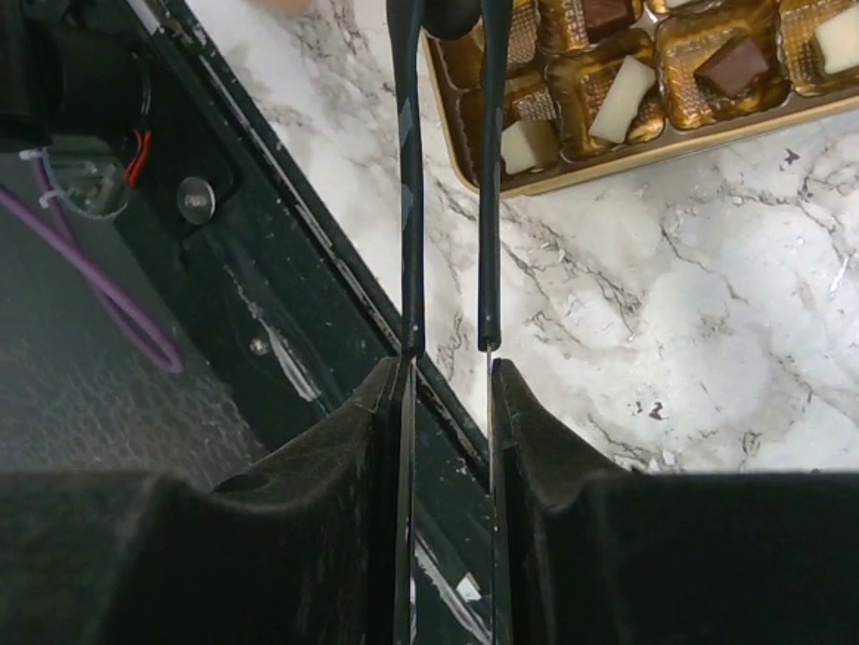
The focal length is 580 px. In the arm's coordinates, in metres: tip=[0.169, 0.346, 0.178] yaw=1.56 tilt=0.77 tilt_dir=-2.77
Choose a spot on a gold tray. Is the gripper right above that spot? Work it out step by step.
Gold tray: at (558, 80)
Going straight down, the gripper lands at: (574, 281)
Offset right in the picture: about 0.000 m
Offset up in the picture: about 0.092 m
Picture right, in the arm's axes = (cos(yaw), sin(yaw)) = (cos(1.56), sin(1.56)) = (0.011, 1.000)
Picture up, in the arm's axes = (-sin(yaw), cos(yaw)) = (-1.000, 0.011)
Move = offset right * picture right + offset up * picture up = 0.000 * (0.011, 1.000) + 0.092 * (-1.000, 0.011) = (-0.092, 0.001) m
Target = tip + move = (0.169, 0.346) + (-0.092, 0.001) = (0.077, 0.347) m
Distance to move = sqrt((-0.092)^2 + 0.001^2) = 0.092 m
Lined up (within 0.02 m)? 0.092 >= 0.02, so no
